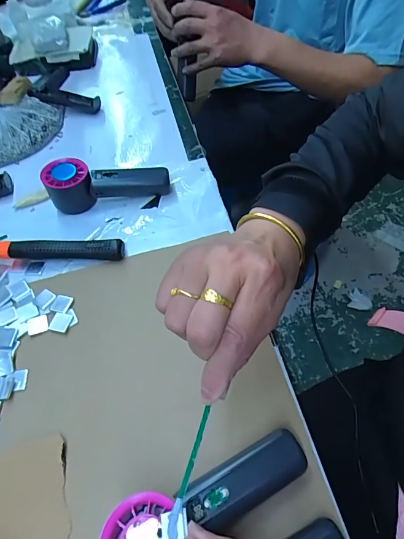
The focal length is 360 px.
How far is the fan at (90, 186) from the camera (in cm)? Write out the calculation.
Opposite edges: (47, 194), (166, 167)
True span ≈ 16.2 cm
Apparent span = sqrt((166 - 47)^2 + (194 - 167)^2) = 122 px
Depth = focal length * true span / apparent span = 360 * 16.2 / 122 = 47.8 cm
